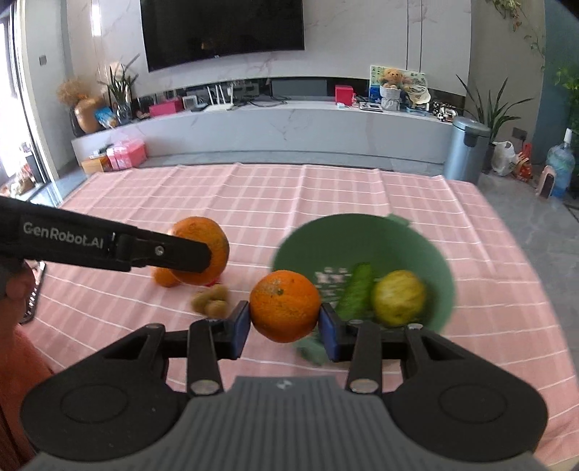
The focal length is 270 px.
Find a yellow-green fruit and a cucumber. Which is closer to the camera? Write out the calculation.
Yellow-green fruit: pixel (398, 297), depth ≈ 26.6 cm
Cucumber: pixel (355, 292), depth ≈ 29.6 cm
Depths: 26.6 < 29.6
Closer: yellow-green fruit
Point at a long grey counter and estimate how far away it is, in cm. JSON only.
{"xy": [290, 123], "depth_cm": 163.5}
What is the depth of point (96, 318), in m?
0.319
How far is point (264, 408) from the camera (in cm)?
5.1
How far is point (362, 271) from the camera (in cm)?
32.8
